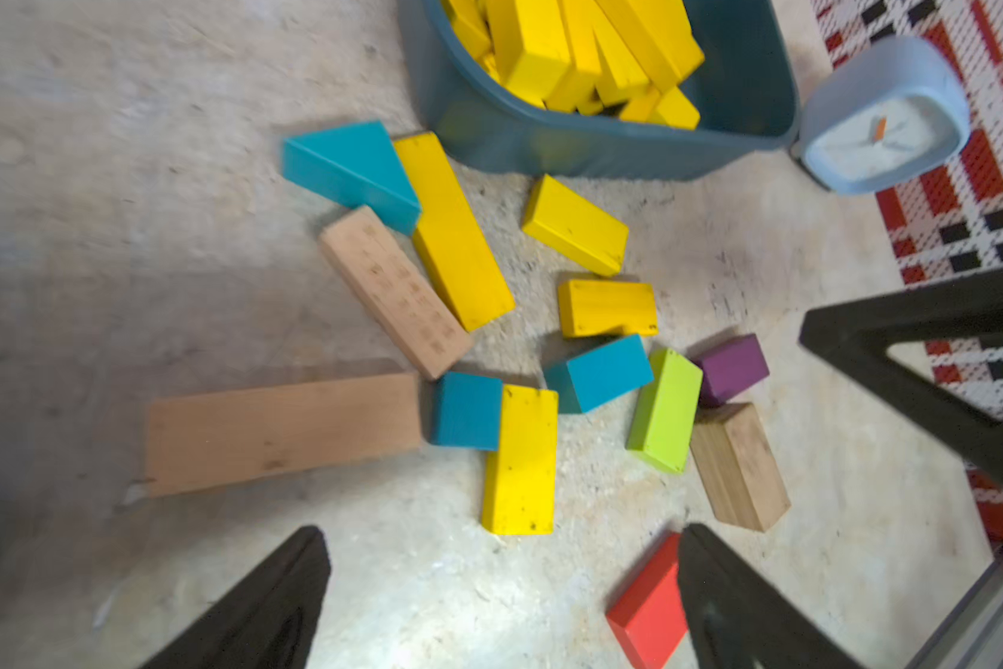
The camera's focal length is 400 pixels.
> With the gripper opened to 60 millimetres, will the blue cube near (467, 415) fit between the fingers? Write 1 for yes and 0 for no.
1
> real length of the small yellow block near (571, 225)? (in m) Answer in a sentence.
A ruler laid along the small yellow block near (571, 225) would read about 0.063 metres.
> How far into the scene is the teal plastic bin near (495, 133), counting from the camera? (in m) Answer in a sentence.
The range from the camera to the teal plastic bin near (495, 133) is 0.179 metres.
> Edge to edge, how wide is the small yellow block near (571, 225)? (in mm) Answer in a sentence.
The estimated width of the small yellow block near (571, 225) is 33 millimetres.
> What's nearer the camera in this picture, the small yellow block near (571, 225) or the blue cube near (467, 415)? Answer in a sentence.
In the comparison between the small yellow block near (571, 225) and the blue cube near (467, 415), the closer to the camera is the blue cube.
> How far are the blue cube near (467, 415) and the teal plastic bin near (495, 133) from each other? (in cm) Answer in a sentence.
From the blue cube near (467, 415) to the teal plastic bin near (495, 133) it is 11.7 centimetres.
